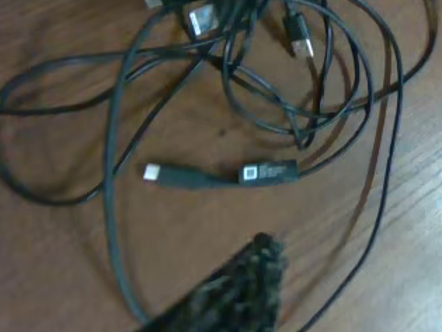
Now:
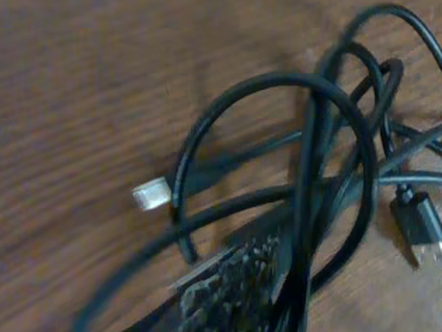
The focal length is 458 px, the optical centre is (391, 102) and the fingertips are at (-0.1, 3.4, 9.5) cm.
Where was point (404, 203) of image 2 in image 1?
[290, 16]
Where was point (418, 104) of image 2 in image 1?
out of view
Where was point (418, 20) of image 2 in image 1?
out of view
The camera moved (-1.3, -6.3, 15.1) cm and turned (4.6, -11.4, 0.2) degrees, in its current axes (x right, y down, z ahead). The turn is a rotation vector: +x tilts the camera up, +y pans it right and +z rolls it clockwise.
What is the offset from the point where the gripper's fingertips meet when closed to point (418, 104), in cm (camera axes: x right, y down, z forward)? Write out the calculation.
In image 1: out of view, so can't triangulate
Depth ≈ 17.8 cm
Right of the camera = (x - centre x) * depth / focal length = (418 - 391) * 17.8 / 458 = 1.0 cm
Down from the camera = (y - centre y) * depth / focal length = (104 - 102) * 17.8 / 458 = 0.1 cm
Offset = (right, down, depth) - fingertips = (1.0, 0.1, 17.8) - (-0.1, 3.4, 9.5) = (1.1, -3.3, 8.3) cm
If I closed now, would that point be between the fingertips? no
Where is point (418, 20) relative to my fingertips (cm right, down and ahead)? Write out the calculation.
In image 1: out of view, so can't triangulate
Depth ≈ 17.7 cm
Right of the camera = (x - centre x) * depth / focal length = (418 - 391) * 17.7 / 458 = 1.0 cm
Down from the camera = (y - centre y) * depth / focal length = (20 - 102) * 17.7 / 458 = -3.2 cm
Offset = (right, down, depth) - fingertips = (1.0, -3.2, 17.7) - (-0.1, 3.4, 9.5) = (1.1, -6.6, 8.2) cm
If I closed now, would that point be between the fingertips? no
